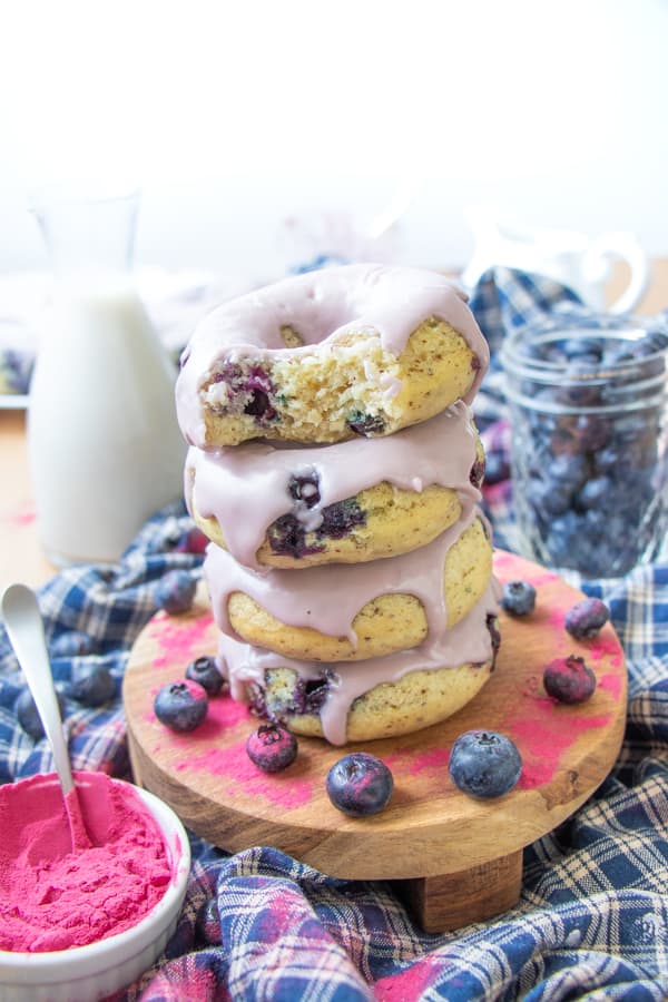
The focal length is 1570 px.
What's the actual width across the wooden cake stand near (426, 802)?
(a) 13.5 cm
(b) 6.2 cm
(a) 13.5 cm
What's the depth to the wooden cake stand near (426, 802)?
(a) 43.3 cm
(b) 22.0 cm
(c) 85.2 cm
(a) 43.3 cm
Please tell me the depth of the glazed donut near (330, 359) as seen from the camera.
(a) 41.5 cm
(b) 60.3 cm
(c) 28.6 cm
(a) 41.5 cm
